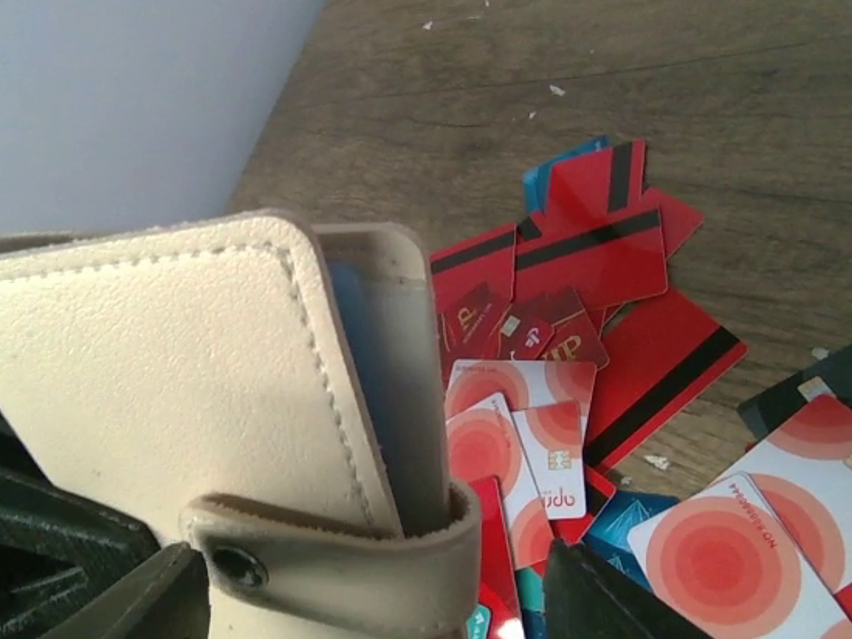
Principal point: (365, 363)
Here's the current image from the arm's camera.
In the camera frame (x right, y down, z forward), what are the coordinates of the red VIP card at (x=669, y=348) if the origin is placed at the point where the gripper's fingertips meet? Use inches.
(5.5, -1.6, 7.2)
